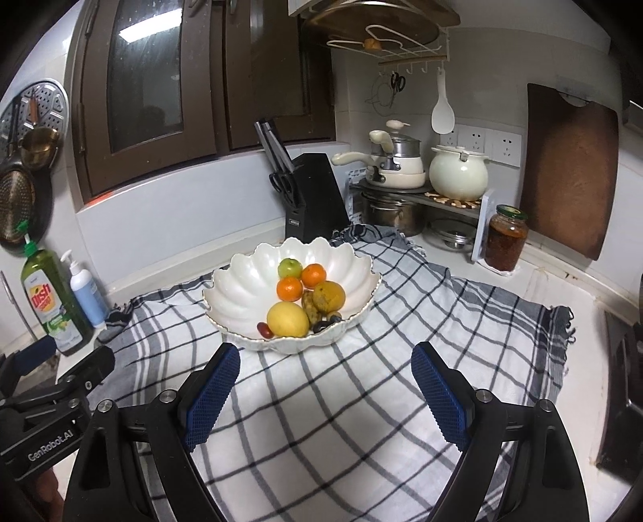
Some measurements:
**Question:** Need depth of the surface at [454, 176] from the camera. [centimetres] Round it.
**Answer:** 50 cm

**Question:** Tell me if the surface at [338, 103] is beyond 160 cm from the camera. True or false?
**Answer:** false

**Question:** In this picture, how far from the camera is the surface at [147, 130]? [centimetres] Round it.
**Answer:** 38 cm

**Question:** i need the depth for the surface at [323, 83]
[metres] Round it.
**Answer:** 0.62 m

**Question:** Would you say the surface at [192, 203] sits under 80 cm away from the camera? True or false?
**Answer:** true

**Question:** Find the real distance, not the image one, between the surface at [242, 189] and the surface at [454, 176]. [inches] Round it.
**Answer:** 20 in

